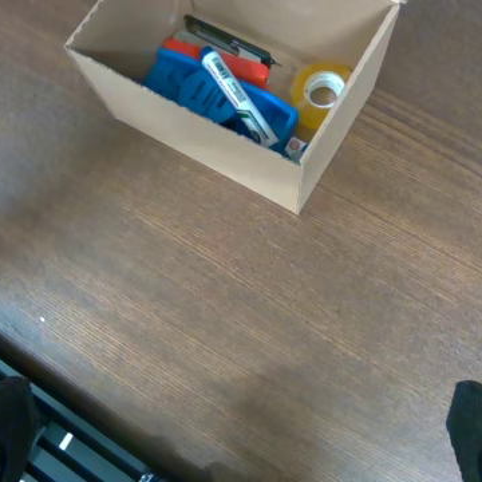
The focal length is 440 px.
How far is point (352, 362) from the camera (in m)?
0.331
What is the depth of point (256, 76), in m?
0.372
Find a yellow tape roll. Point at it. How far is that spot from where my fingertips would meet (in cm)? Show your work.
Where the fingertips would meet: at (242, 399), depth ≈ 9.5 cm
Yellow tape roll: at (320, 79), depth ≈ 37.4 cm
Ahead = object depth − fingertip depth = 37.4 − 9.5 = 27.9 cm
Right of the fingertips ≈ 6.6 cm
Down from the fingertips ≈ -17.3 cm
Total distance = √(ahead² + right² + down²) = √(27.9² + 6.6² + (-17.3)²) = 33.5 cm
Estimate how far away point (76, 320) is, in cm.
36.0
